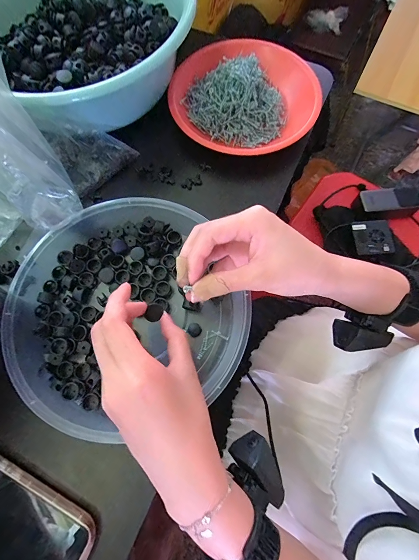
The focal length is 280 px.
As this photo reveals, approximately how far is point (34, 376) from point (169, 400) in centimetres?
16.4

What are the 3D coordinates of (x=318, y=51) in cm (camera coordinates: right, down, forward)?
(42.1, -87.8, 109.2)

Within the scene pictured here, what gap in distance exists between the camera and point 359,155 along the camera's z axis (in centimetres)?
135.5

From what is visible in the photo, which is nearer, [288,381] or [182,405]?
[182,405]

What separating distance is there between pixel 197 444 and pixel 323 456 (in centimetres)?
19.4

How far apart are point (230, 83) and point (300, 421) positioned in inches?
17.17

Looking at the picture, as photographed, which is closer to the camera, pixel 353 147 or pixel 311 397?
pixel 311 397

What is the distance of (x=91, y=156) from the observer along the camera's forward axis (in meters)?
0.351

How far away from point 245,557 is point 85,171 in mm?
402

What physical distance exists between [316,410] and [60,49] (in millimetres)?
526

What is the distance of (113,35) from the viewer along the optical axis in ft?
1.129

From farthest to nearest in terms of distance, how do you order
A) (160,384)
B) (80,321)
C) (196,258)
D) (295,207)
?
(295,207) → (80,321) → (196,258) → (160,384)

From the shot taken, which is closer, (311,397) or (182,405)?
(182,405)

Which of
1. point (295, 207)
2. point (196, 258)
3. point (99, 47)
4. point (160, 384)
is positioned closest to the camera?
point (160, 384)

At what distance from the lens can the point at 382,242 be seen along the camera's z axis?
1.892 ft

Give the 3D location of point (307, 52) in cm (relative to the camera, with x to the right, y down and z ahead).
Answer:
(38.0, -88.4, 110.1)

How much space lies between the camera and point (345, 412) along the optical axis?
0.307 meters

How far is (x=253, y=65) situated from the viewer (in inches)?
13.78

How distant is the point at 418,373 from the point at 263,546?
0.181m

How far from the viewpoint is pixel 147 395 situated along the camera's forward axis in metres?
0.181

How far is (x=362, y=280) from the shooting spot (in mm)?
244

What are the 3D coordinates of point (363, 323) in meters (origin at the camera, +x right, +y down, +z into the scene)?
(0.163, 0.046, 0.300)

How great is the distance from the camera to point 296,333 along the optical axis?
1.452ft
